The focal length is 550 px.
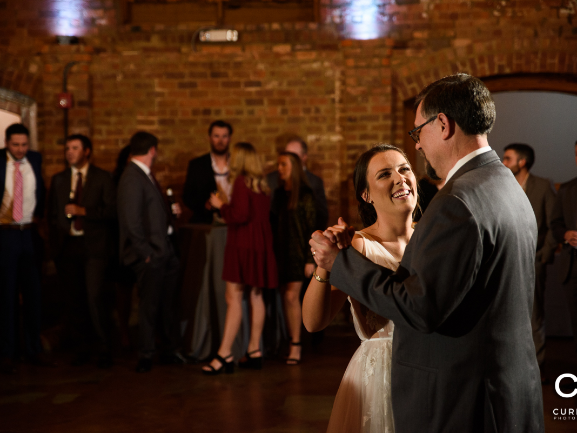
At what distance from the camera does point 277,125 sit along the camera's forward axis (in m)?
5.78

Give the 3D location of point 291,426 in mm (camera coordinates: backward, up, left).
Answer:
(-3260, -1239, -18)

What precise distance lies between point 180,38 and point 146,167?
1.94 m

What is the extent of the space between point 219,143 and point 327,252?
3794 mm

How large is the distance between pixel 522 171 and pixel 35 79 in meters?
4.84

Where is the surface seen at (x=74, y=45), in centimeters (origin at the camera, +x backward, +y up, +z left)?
(-576, 178, 223)

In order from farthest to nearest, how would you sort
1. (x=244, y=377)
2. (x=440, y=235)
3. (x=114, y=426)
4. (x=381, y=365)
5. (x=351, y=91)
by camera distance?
1. (x=351, y=91)
2. (x=244, y=377)
3. (x=114, y=426)
4. (x=381, y=365)
5. (x=440, y=235)

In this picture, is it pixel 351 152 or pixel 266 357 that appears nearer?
pixel 266 357

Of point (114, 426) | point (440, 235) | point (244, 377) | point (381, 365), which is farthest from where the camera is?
point (244, 377)

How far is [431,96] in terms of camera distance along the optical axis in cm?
147

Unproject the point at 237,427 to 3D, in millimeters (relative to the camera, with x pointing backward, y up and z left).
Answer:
(-3261, -1245, 298)

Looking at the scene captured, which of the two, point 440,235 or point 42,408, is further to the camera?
point 42,408

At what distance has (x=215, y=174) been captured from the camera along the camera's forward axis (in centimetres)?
518

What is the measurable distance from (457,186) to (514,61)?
484cm

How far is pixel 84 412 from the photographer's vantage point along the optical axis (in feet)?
11.5

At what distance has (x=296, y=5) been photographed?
19.1 ft

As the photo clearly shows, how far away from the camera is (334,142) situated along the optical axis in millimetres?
5736

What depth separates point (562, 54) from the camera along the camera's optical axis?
551cm

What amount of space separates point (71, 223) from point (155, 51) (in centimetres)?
215

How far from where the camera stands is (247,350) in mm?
4666

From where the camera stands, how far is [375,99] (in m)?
5.68

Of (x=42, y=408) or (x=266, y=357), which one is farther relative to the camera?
(x=266, y=357)

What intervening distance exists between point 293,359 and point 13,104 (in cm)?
401
